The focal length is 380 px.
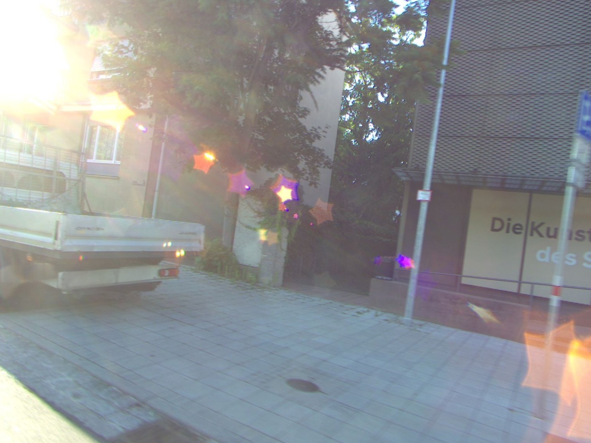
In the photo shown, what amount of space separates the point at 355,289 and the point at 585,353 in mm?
6148

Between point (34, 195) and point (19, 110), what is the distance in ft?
36.6

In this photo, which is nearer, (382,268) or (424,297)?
(424,297)

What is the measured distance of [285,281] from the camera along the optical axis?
37.9 ft

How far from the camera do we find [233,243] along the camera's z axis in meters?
10.7

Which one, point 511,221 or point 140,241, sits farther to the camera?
point 511,221

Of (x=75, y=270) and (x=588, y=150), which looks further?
(x=75, y=270)

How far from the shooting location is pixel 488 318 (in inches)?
273

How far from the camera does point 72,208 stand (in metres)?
7.60

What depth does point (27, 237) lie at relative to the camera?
476 centimetres

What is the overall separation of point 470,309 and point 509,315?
0.69 metres

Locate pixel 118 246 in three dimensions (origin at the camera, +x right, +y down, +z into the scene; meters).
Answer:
(-2.18, 0.31, 4.95)

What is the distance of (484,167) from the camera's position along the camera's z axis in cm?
1017

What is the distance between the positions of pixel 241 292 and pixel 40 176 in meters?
4.24

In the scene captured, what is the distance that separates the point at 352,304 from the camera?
8587 millimetres

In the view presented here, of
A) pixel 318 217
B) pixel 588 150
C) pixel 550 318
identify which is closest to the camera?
pixel 588 150

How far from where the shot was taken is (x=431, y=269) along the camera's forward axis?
1016 centimetres

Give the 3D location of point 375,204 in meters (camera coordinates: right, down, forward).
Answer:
(5.35, -1.09, 25.15)

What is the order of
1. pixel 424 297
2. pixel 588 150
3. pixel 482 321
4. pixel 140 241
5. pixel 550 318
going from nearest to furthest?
pixel 588 150 < pixel 140 241 < pixel 482 321 < pixel 424 297 < pixel 550 318

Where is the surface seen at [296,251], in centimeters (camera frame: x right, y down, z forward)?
(6, 99, 1294)

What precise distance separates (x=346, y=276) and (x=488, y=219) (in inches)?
245

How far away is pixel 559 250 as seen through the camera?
9066 millimetres

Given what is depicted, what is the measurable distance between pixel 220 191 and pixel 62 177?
25.6 ft
